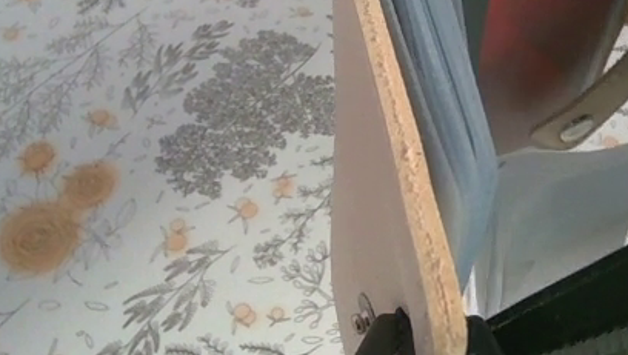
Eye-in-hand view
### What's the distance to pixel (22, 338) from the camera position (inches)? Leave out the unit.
15.6

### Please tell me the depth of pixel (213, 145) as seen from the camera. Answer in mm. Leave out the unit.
466

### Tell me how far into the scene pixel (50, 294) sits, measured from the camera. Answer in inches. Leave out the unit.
16.1

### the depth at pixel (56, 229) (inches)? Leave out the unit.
16.9

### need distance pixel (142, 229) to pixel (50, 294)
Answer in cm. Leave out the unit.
6.0

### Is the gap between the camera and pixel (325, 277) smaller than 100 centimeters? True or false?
true

